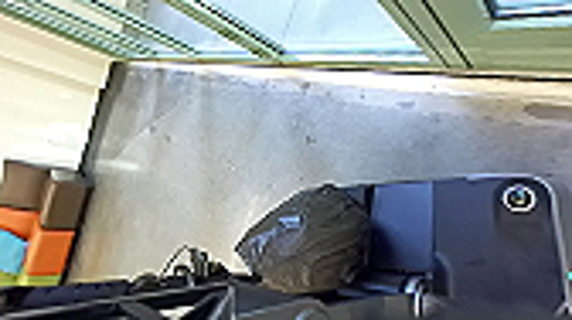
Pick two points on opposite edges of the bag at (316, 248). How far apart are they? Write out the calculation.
Actual span ≈ 24.3 cm
Edge pixels: (276, 208), (348, 280)
Apparent span = sqrt((348 - 276)^2 + (280 - 208)^2) = 102 px
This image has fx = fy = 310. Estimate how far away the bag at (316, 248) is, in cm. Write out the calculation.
Distance = focal length * actual span / apparent span = 310 * 24.3 / 102 = 73.9 cm
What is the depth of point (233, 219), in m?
1.69
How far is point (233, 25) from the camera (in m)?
1.33
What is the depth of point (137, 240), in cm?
242.9
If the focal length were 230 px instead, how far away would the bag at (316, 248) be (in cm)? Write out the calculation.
Distance = focal length * actual span / apparent span = 230 * 24.3 / 102 = 54.8 cm
